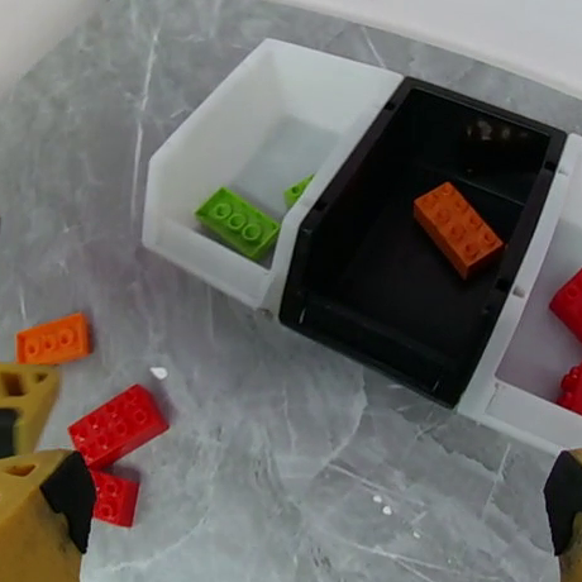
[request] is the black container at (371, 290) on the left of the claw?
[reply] no
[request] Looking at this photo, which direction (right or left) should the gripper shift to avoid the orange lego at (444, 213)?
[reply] left
